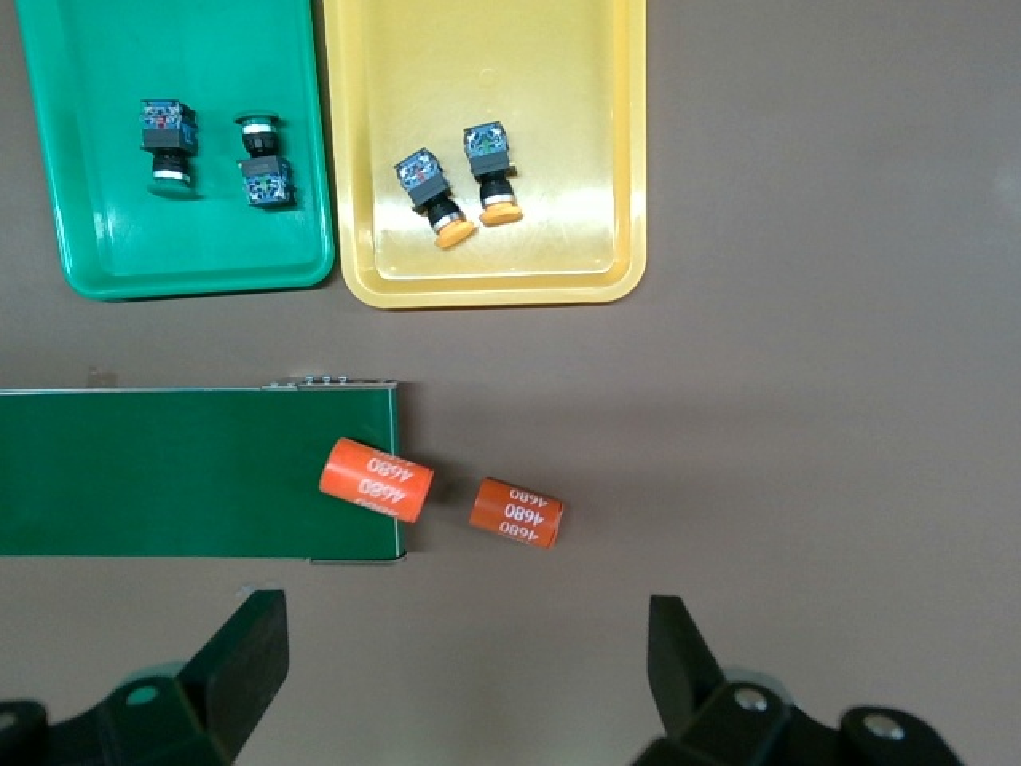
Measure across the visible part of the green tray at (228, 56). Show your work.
Physical size ≈ 25.1 cm
Edges: (43, 155), (321, 128)
Size in pixels = √((321 - 43)² + (155 - 128)²) = 279 px
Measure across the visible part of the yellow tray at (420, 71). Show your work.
Physical size ≈ 26.9 cm
Edges: (334, 153), (645, 153)
Size in pixels = 645 - 334 = 311 px
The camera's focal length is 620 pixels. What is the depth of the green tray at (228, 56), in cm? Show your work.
Depth = focal length × physical size / size in pixels = 620 × 25.1 / 279 = 55.8 cm
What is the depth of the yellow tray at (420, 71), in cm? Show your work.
Depth = focal length × physical size / size in pixels = 620 × 26.9 / 311 = 53.6 cm
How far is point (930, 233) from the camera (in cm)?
53.3
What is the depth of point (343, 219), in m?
0.540
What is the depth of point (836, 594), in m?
0.588
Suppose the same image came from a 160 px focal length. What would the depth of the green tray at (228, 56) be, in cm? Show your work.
Depth = focal length × physical size / size in pixels = 160 × 25.1 / 279 = 14.4 cm
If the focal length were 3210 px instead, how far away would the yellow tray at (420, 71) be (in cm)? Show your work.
Depth = focal length × physical size / size in pixels = 3210 × 26.9 / 311 = 277.6 cm
